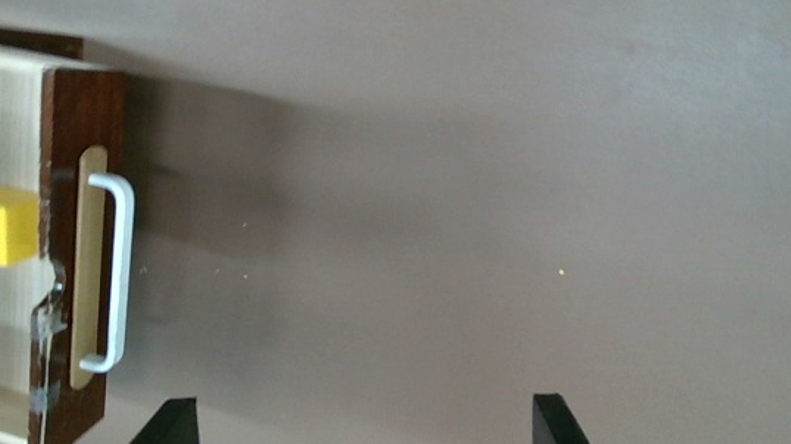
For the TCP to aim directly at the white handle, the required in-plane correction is 206 millimeters left and 38 millimeters up.
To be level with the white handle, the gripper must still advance 278 millimeters.
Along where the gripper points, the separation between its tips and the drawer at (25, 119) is 321 millimeters.
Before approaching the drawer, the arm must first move 301 millimeters left and 90 millimeters up.
